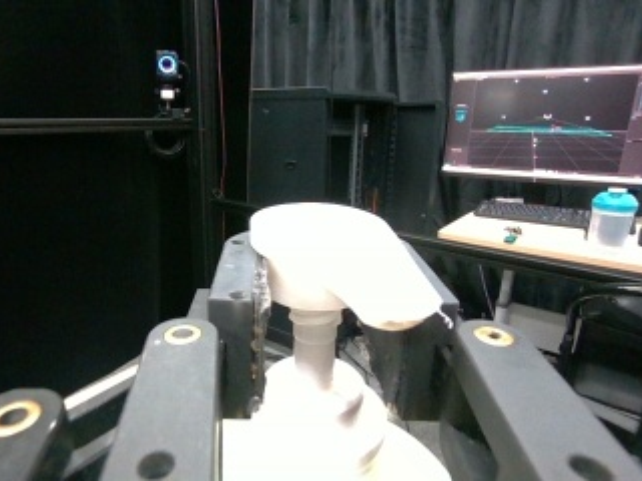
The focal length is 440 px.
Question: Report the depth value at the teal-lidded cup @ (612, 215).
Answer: 103.5 centimetres

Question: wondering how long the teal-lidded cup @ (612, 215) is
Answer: 14.1 centimetres

